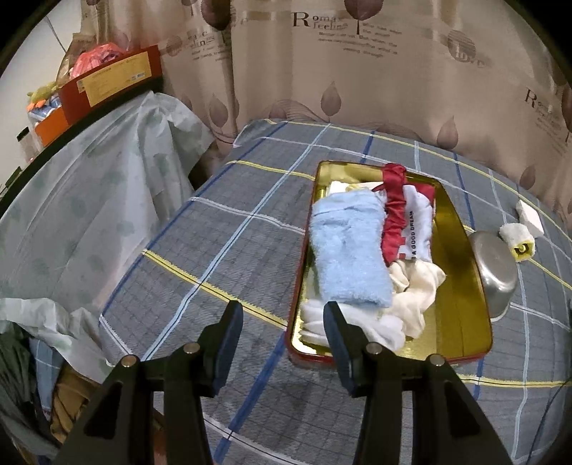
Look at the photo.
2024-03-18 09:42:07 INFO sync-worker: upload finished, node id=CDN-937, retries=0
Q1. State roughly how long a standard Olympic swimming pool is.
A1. An Olympic swimming pool is 50 metres long.

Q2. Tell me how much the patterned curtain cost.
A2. Can't tell from a photo

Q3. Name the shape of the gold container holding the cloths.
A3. Rectangular with rounded corners

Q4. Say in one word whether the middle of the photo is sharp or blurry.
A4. Sharp

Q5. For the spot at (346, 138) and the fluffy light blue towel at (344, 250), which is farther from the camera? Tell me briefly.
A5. The spot at (346, 138) is further away.

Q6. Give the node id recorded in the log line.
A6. CDN-937

